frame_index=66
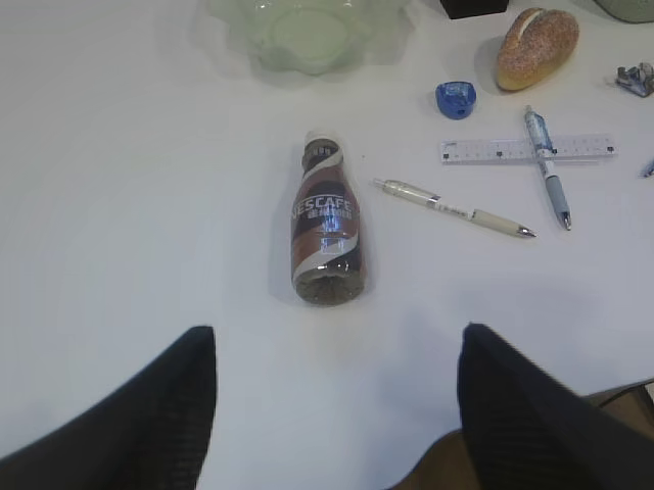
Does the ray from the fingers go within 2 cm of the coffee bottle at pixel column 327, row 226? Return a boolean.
False
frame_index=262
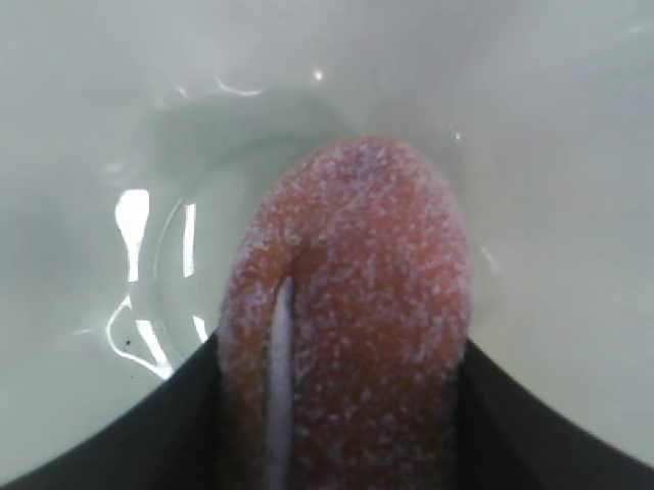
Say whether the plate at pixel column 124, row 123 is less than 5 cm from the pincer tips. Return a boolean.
False
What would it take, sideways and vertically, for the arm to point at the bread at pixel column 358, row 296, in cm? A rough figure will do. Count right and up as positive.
[0, 3]
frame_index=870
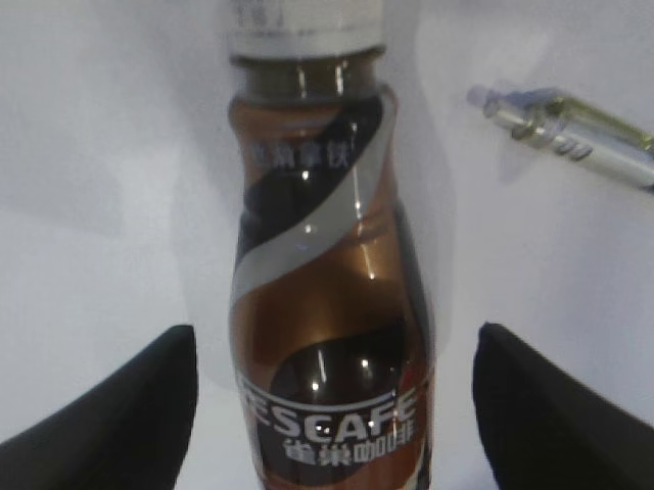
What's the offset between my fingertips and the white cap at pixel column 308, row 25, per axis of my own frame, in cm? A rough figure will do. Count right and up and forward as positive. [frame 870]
[-1, 7, 0]
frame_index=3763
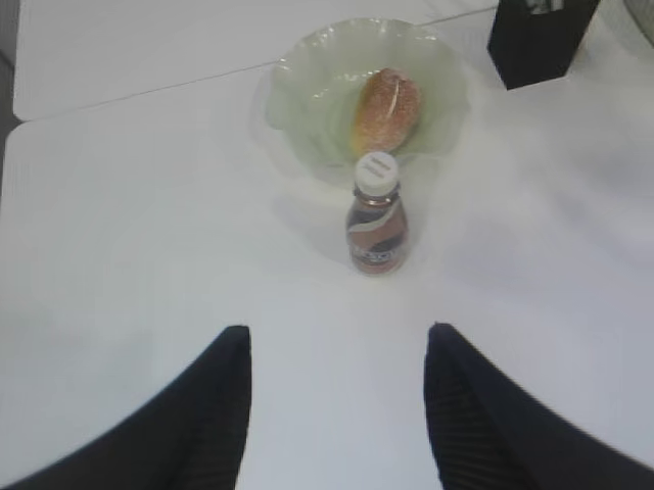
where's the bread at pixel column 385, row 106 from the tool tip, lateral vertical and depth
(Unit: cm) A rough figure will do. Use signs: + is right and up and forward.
[5, 0, 43]
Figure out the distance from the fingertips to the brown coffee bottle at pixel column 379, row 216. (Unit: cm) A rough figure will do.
29
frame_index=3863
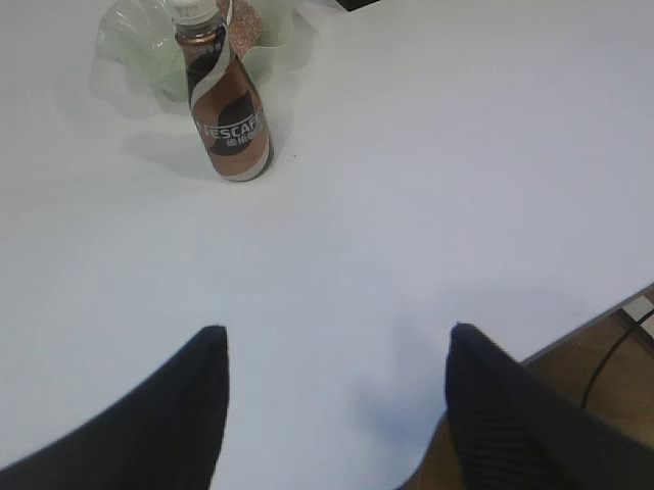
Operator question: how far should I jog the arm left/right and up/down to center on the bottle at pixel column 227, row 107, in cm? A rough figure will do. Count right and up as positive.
[-8, 2]
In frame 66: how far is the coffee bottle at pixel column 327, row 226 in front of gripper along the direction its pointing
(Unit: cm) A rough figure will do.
25
